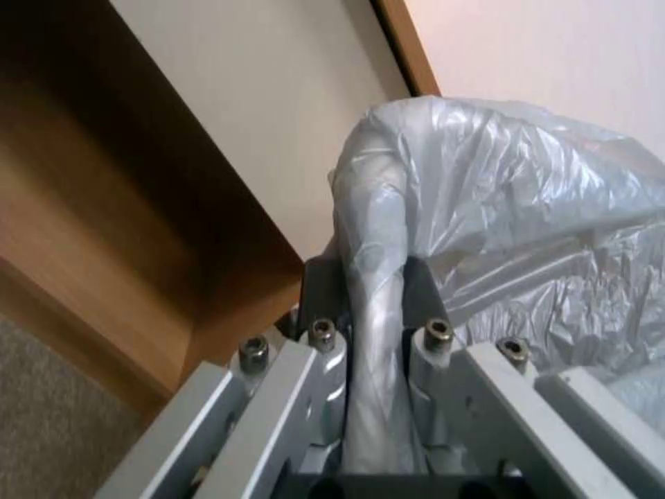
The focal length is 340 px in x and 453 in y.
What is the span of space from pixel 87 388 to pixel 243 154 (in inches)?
12.31

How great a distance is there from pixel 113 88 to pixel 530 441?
2.174ft

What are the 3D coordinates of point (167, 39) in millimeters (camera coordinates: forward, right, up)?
(225, -110, 105)

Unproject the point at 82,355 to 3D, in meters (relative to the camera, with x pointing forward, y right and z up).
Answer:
(0.387, -0.288, -0.093)

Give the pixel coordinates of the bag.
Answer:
(374, 229)

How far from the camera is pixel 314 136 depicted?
26.2 centimetres

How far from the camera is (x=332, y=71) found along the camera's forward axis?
242mm

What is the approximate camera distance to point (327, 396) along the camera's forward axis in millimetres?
93

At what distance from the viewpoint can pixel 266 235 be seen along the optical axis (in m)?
0.484

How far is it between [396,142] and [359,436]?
7.5cm

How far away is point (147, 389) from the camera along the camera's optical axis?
1.353ft

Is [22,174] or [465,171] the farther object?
[22,174]

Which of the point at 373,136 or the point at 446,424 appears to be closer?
the point at 446,424

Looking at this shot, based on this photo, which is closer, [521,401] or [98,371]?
[521,401]

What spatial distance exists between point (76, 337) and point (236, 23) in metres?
0.326

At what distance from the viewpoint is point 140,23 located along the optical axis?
8.68 inches

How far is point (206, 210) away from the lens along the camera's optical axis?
63.6cm

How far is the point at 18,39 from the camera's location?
1.443 feet
